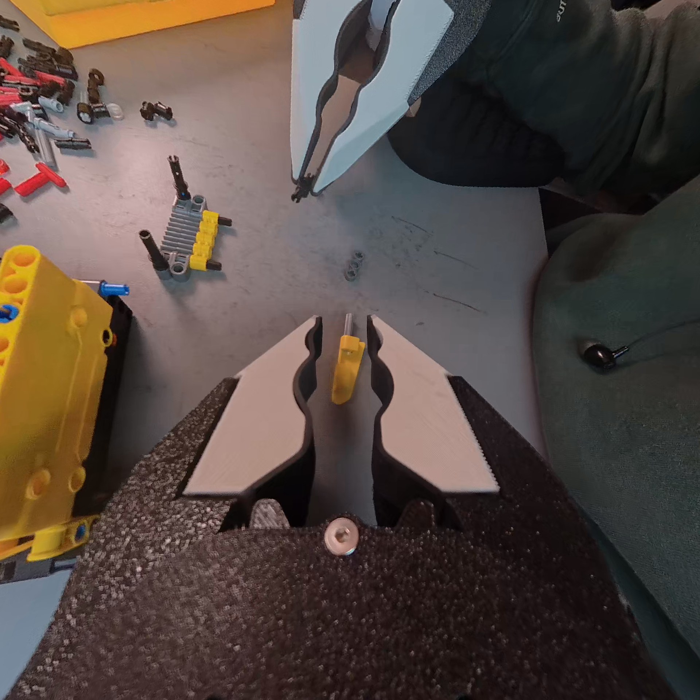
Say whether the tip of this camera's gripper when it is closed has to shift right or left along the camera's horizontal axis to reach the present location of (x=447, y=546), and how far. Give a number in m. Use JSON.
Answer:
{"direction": "right", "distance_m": 0.017}

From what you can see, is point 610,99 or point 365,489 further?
point 610,99

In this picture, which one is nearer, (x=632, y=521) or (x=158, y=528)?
(x=158, y=528)

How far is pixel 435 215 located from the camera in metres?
0.232

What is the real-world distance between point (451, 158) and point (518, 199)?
79 millimetres

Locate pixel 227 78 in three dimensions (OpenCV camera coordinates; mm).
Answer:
(-93, -206, 223)

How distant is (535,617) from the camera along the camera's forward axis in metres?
0.043

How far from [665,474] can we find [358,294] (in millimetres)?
171

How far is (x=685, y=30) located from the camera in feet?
0.745

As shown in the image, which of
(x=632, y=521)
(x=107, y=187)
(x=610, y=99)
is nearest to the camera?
(x=632, y=521)

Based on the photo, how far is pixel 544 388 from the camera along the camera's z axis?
7.43 inches

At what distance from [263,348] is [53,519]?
3.89 inches

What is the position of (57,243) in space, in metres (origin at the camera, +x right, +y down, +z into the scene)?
(-0.151, -0.055, 0.151)

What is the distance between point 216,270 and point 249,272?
0.72 inches

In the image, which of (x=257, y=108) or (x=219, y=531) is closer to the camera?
(x=219, y=531)

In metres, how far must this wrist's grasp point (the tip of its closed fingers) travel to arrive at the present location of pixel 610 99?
0.319

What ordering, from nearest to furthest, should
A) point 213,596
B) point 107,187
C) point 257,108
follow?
1. point 213,596
2. point 107,187
3. point 257,108

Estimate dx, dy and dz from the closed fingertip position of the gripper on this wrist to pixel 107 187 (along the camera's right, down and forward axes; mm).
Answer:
(-139, -78, 16)

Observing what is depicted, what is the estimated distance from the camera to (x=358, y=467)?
5.99 inches

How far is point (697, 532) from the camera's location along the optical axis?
0.116 metres

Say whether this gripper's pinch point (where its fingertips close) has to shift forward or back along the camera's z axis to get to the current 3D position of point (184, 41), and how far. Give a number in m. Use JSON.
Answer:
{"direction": "forward", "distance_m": 0.071}

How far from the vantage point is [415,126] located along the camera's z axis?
0.235m

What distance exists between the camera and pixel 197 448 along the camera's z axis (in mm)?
72

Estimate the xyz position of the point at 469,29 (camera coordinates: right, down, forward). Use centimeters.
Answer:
(5.8, -15.4, 14.1)

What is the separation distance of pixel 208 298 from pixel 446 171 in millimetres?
210

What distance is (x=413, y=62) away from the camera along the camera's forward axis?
0.472ft

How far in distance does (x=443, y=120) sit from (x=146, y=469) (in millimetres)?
307
